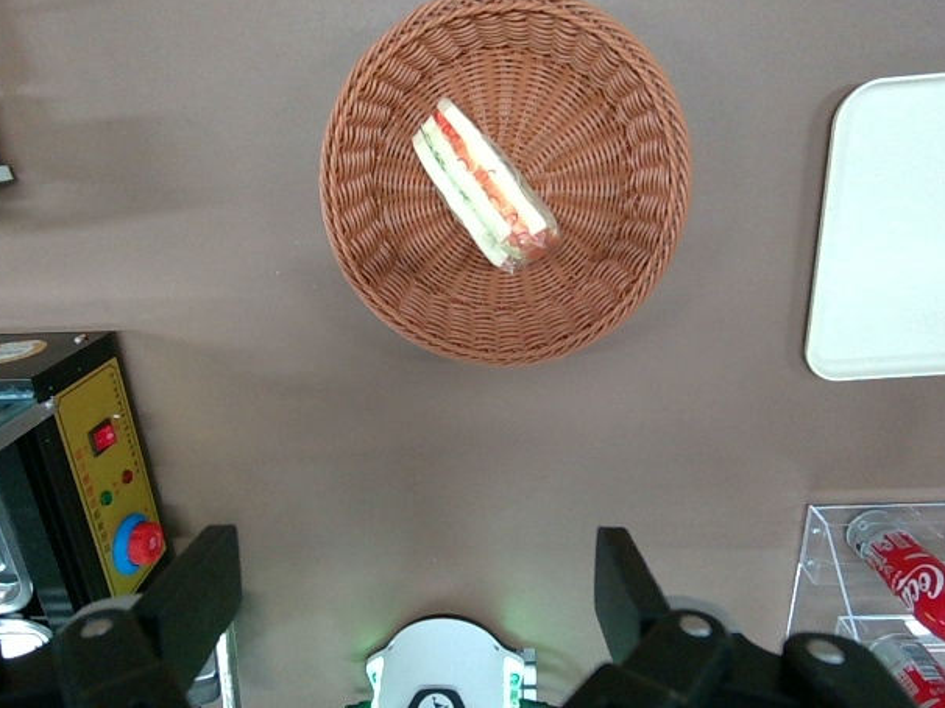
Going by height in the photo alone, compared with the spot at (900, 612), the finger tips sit higher.
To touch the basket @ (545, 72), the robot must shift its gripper 77 mm to the right, 212 mm up and 360 mm forward.
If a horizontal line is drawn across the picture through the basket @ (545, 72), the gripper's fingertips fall below it.
